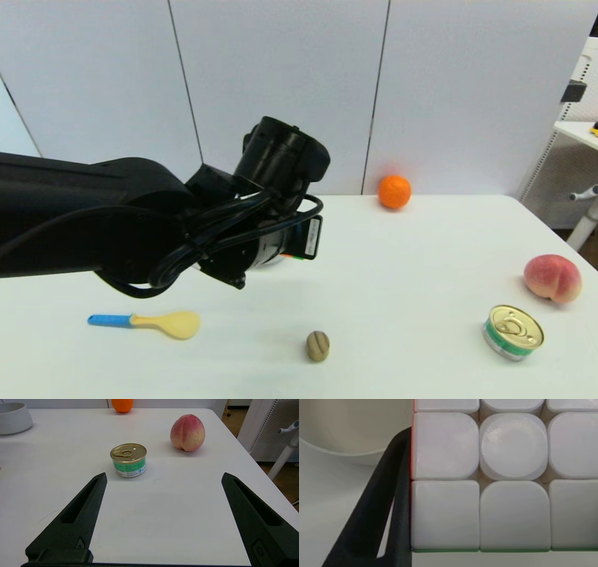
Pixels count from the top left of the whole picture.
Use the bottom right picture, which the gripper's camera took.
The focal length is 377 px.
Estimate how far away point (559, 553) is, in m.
0.249
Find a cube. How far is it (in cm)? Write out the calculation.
Location: (513, 450)
Edge pixels: (480, 446), (548, 446)
Size in pixels = 548 - 480 = 68 px
Real size ≈ 2.0 cm
Distance = focal length × real size / size in pixels = 377 × 2.0 / 68 = 11.1 cm
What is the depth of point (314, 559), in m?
0.253
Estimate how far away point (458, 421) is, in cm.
11.1
